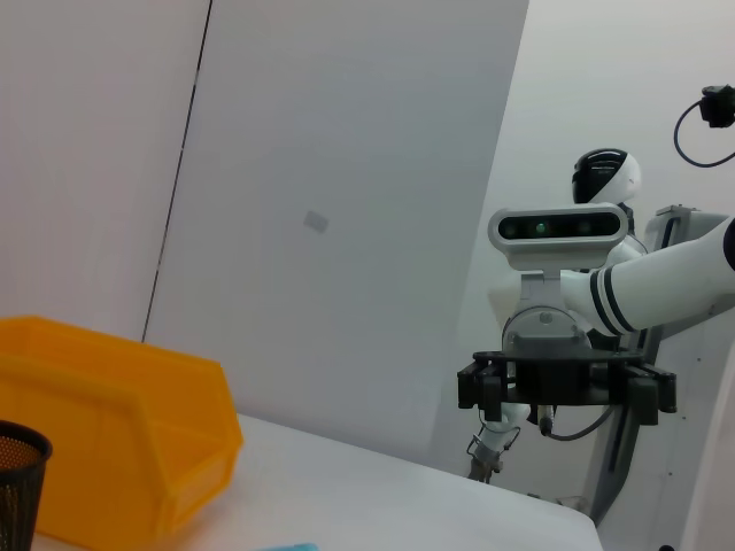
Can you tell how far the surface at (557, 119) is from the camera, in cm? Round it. around 257 centimeters
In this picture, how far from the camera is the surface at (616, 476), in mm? around 1949 millimeters
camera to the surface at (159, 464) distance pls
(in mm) around 458 millimeters
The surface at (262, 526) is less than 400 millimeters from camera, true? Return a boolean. false
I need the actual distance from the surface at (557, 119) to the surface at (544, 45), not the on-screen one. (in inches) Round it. around 11 inches
